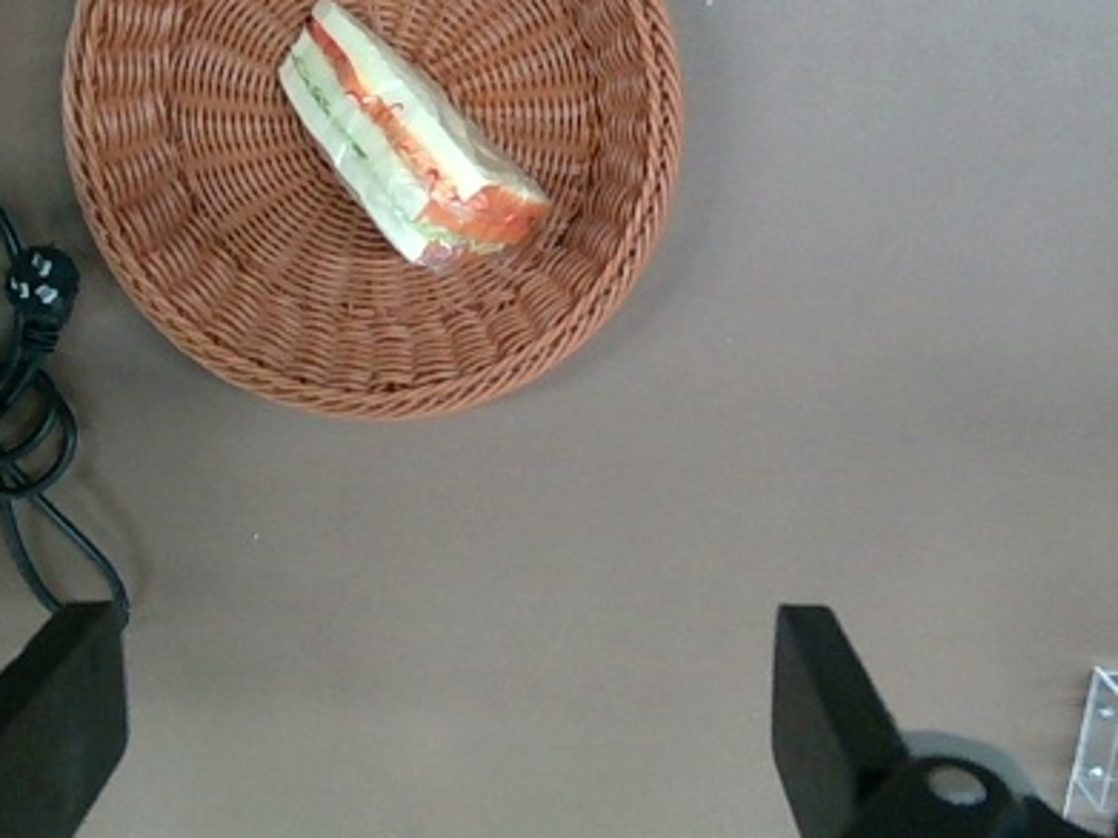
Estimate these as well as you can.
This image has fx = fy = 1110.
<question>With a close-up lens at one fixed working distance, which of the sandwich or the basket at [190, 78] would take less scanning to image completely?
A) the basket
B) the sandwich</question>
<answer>B) the sandwich</answer>
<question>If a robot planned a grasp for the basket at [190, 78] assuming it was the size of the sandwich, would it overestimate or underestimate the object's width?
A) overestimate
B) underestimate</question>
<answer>B) underestimate</answer>
